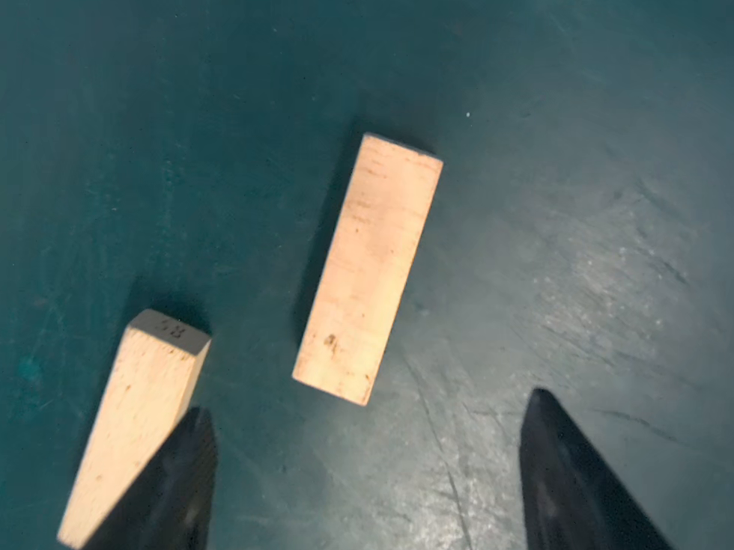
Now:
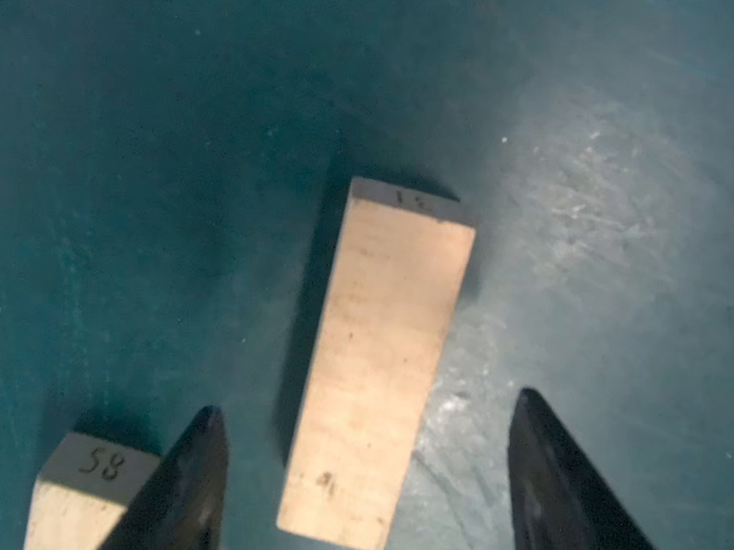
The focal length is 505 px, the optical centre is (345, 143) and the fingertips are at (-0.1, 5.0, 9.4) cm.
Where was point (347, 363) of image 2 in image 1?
[352, 251]
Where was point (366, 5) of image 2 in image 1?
[382, 20]
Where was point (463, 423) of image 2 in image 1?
[433, 327]
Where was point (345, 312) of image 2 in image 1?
[354, 213]
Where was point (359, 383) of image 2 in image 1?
[359, 266]
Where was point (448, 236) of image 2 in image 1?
[425, 165]
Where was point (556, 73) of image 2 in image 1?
[503, 74]
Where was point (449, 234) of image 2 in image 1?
[426, 163]
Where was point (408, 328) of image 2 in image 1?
[395, 227]
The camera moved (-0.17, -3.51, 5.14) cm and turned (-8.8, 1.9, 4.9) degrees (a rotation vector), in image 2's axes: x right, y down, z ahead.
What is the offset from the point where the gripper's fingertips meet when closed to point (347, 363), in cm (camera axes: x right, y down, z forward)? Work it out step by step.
Same point in image 1: (352, 251)
Lens distortion: small
Corrected for the turn = (352, 251) rotated by (8.8, -1.9, -4.9) degrees = (341, 172)
Disparity in y = 172 - 363 = -191 px
Pixels from centre = 172 - 143 = 29 px
Depth = (focal length * move down - pixels from centre * move ahead) / disparity = (505 * (-3.51) - 29 * 5.14) / (-191) = (-1772.55 - 149.06) / (-191) = -1921.61 / (-191) = 10.1 cm
Right of the camera ≈ 0.0 cm
Down from the camera ≈ 4.1 cm
Offset = (right, down, depth) - fingertips = (0.0, 4.1, 10.1) - (-0.1, 5.0, 9.4) = (0.1, -0.9, 0.7) cm
Between the fingers? maybe
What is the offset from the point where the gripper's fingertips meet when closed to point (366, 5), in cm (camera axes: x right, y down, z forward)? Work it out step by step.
Same point in image 1: (382, 20)
Lens distortion: small
Corrected for the turn = (382, 20) rotated by (8.8, -1.9, -4.9) degrees = (352, -68)
Disparity in y = -68 - 5 = -73 px
Pixels from centre = -68 - 143 = -211 px
Depth = (focal length * move down - pixels from centre * move ahead) / disparity = (505 * (-3.51) - (-211) * 5.14) / (-73) = (-1772.55 - (-1084.54)) / (-73) = -688.01 / (-73) = 9.4 cm
Right of the camera ≈ 0.4 cm
Down from the camera ≈ -2.4 cm
Offset = (right, down, depth) - fingertips = (0.4, -2.4, 9.4) - (-0.1, 5.0, 9.4) = (0.5, -7.4, 0.0) cm
Between the fingers? no
